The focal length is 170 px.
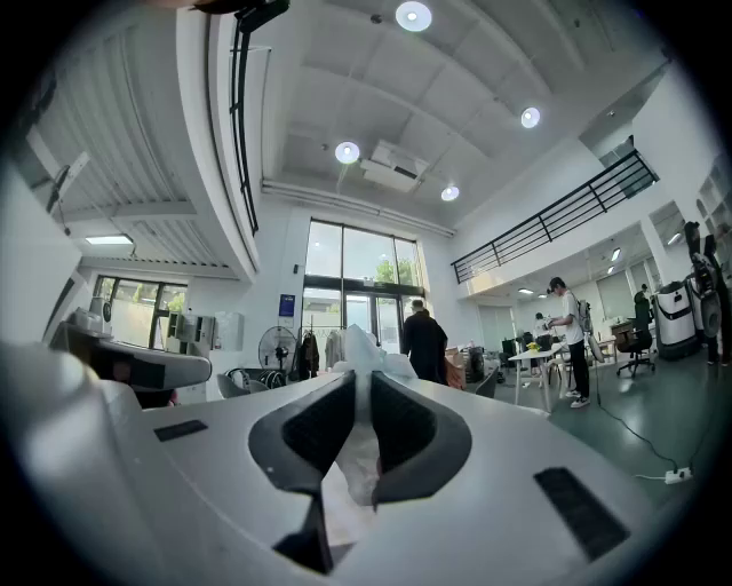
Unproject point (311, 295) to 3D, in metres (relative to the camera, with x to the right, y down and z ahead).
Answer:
(-1.248, 0.134, 3.863)

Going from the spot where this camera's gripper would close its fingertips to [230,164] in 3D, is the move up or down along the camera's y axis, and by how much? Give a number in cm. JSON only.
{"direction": "up", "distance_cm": 129.7}

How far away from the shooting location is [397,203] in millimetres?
5288

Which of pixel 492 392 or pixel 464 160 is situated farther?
pixel 464 160

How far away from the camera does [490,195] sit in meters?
4.252

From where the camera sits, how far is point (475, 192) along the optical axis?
468.7cm

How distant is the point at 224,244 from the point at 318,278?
90.33 inches

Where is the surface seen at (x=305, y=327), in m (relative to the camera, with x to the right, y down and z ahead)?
(-1.270, 0.800, 3.500)

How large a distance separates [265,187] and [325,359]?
4374mm

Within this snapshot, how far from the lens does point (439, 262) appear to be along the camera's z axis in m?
5.462

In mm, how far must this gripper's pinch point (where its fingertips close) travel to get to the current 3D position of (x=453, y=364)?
3483

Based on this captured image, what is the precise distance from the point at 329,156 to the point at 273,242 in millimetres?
2725

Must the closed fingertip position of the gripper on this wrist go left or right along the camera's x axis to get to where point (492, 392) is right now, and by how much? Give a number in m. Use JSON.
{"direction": "right", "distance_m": 1.204}

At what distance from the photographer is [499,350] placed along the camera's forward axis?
5.389 metres

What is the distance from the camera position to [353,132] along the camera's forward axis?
3.410 meters

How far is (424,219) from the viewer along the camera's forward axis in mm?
5582

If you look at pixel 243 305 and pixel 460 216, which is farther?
pixel 460 216

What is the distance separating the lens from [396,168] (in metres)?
3.400

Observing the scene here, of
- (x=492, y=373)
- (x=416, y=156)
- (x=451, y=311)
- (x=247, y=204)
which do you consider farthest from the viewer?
(x=451, y=311)

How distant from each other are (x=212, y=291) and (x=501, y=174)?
26.066 ft

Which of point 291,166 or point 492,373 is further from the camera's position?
point 291,166

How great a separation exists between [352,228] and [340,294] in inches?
83.11

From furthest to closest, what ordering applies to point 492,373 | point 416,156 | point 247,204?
point 416,156 > point 247,204 > point 492,373

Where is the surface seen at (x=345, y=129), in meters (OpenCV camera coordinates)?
(-0.494, -3.928, 3.335)

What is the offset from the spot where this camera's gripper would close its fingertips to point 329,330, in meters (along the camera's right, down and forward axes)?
(-0.808, 0.852, 3.691)

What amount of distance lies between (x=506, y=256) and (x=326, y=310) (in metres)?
4.892

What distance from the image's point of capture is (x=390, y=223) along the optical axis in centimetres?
517.4
